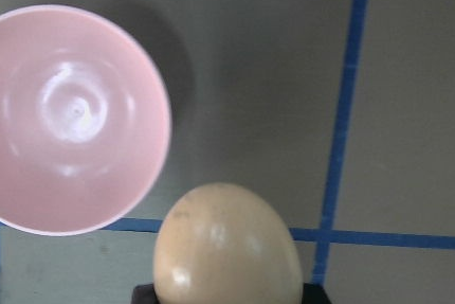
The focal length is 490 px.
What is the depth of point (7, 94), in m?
0.316
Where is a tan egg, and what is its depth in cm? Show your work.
Pixel: (226, 269)
Edge pixels: (160, 300), (298, 257)
Span in the image = √((298 - 160)² + (300 - 257)²) = 145 px
Physical span ≈ 4.2 cm
Depth = focal length · physical span / span in the image = 490 · 4.2 / 145 = 14.2 cm
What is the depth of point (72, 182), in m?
0.326
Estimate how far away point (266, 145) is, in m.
0.340
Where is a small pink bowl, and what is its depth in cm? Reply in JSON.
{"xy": [53, 104], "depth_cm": 32.5}
